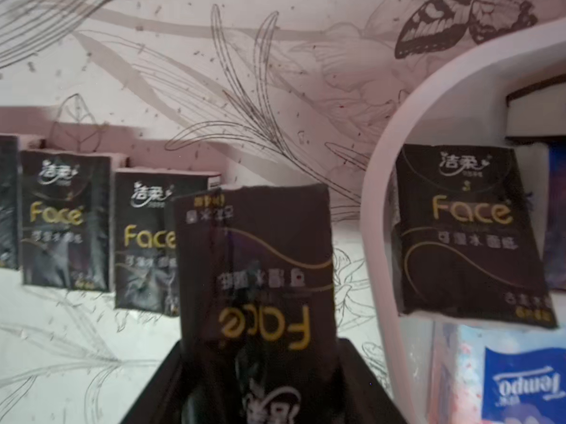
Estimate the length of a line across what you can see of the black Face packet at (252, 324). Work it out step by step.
Physical span ≈ 4.0 cm
Edges: (181, 327), (335, 321)
Span in pixels = √((335 - 181)² + (327 - 321)²) = 154 px
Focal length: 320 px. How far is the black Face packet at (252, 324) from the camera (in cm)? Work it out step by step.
Distance from the camera = focal length · physical span / span in pixels = 320 · 4.0 / 154 = 8.3 cm
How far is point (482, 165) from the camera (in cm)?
12.4
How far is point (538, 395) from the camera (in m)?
0.121
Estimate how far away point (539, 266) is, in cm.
10.8
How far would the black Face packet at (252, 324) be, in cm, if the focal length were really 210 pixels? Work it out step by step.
Distance from the camera = focal length · physical span / span in pixels = 210 · 4.0 / 154 = 5.5 cm
